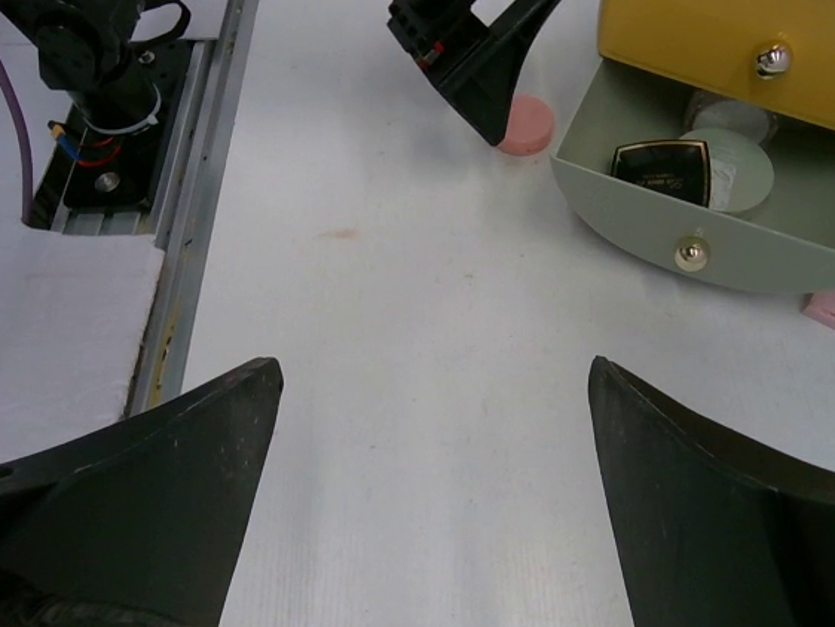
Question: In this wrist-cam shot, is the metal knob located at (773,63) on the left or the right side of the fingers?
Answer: right

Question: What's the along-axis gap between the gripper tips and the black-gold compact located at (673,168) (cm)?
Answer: 24.8 cm

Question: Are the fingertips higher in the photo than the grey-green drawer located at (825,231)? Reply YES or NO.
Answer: NO

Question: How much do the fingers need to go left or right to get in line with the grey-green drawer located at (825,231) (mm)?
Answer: 248 mm to the right

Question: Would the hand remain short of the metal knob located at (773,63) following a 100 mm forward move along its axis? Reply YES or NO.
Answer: YES

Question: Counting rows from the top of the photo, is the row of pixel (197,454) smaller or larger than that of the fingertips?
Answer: larger

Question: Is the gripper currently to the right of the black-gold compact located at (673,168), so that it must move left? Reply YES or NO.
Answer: NO

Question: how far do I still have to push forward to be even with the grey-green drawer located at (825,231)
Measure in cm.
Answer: 20.2 cm

